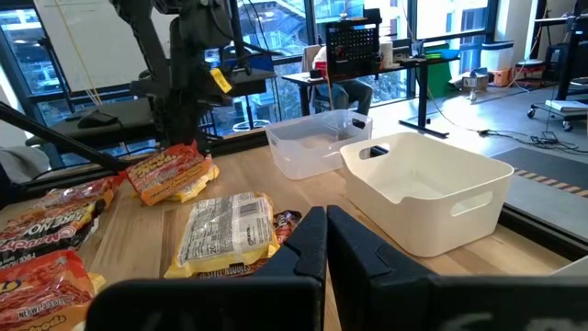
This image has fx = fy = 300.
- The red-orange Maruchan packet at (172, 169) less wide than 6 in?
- Yes.
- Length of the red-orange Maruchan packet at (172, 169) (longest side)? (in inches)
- 4.8 in.
